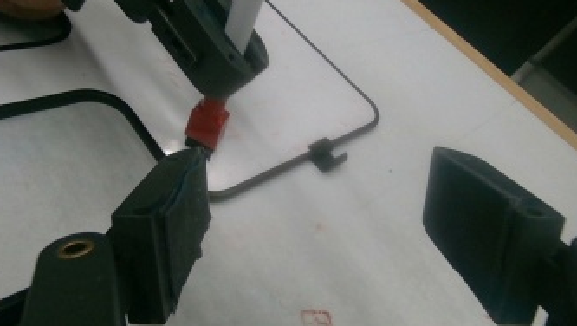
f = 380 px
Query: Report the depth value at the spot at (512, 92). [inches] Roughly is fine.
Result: Approximately 17 in
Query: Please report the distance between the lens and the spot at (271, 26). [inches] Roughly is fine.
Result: Approximately 11 in
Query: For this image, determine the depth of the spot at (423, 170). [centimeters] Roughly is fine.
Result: Approximately 26 cm
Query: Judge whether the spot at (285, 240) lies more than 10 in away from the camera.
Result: No
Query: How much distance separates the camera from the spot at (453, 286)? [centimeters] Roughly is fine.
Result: Approximately 20 cm
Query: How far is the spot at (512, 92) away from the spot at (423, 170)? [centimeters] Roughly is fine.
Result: Approximately 26 cm
